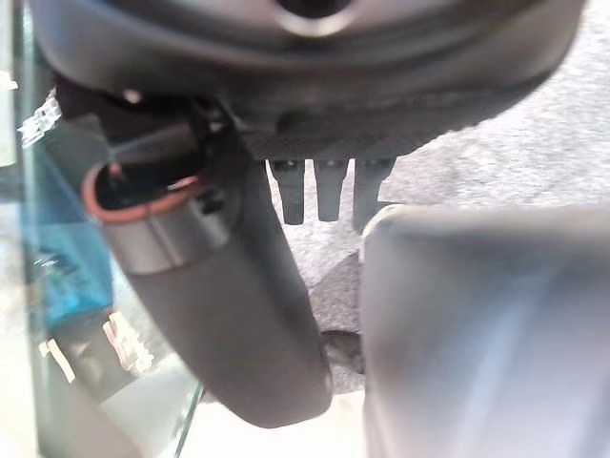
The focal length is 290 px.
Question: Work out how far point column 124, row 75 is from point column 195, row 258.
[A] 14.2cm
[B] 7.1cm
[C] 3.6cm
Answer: C

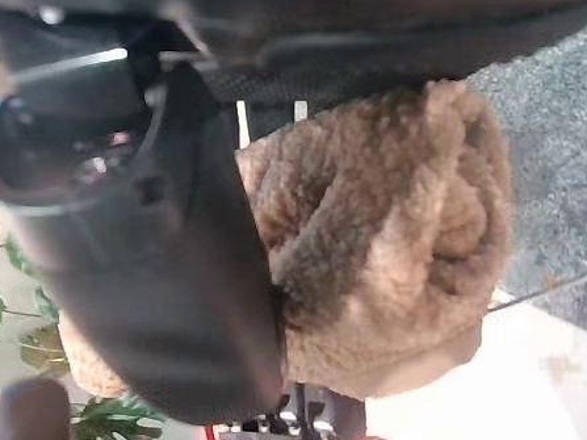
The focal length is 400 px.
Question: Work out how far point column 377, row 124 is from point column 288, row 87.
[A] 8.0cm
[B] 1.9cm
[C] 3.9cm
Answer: B

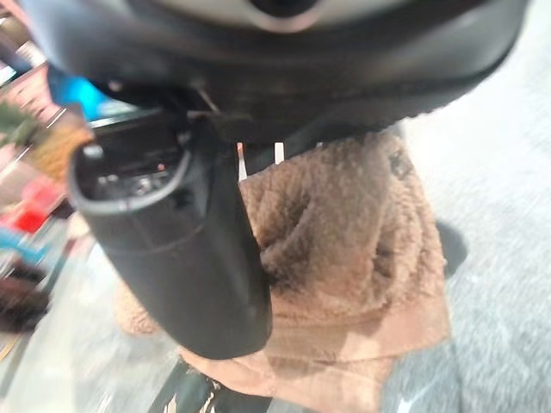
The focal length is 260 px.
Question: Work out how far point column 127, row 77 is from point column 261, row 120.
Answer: 2.7cm

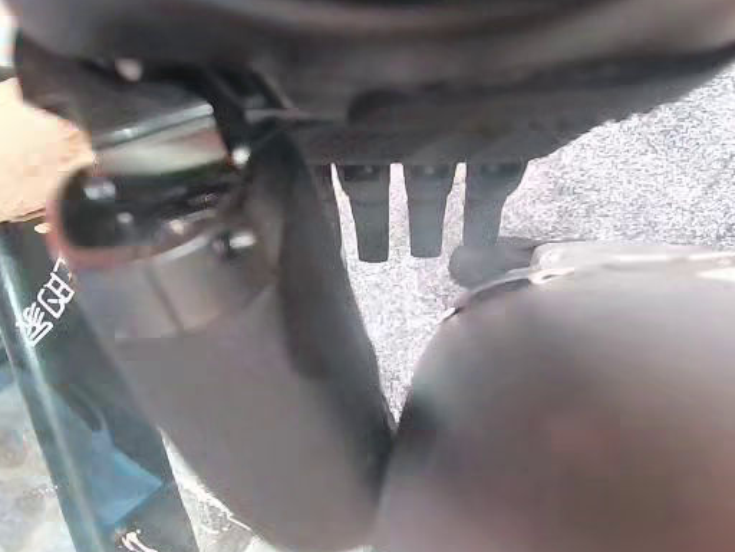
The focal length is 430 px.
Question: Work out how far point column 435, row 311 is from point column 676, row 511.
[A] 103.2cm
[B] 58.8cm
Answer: B

